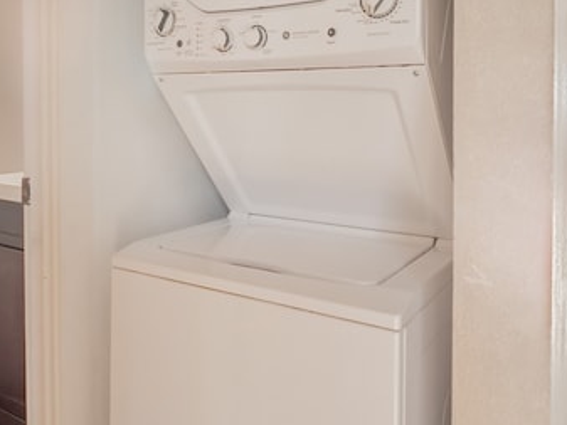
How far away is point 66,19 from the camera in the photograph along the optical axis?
1.23m

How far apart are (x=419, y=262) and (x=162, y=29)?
0.74m

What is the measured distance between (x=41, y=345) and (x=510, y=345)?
3.25 feet

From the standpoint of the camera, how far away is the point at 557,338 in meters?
0.98

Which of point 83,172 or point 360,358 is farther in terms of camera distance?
point 83,172

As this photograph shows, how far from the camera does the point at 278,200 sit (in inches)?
57.8

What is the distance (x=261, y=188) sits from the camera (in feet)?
4.83

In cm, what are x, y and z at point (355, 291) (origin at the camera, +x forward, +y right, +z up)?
(101, 12, -13)

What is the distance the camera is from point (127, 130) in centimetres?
137

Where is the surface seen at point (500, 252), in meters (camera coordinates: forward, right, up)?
(0.87, 0.32, -0.06)

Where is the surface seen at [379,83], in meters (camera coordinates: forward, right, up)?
(1.05, 0.18, 0.24)

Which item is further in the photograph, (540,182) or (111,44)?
(111,44)

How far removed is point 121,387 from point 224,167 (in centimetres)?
55

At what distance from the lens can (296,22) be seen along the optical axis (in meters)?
1.07

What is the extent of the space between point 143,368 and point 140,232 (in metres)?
0.33

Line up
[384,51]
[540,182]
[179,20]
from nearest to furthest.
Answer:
[540,182] < [384,51] < [179,20]

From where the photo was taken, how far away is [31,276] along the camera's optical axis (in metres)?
1.32

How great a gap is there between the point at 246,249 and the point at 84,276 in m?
0.38

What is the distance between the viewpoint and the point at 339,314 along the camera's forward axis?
98 cm

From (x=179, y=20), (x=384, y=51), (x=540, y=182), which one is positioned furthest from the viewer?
(x=179, y=20)

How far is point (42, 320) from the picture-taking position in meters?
1.33

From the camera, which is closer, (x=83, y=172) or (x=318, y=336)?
(x=318, y=336)

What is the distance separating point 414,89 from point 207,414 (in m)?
0.72
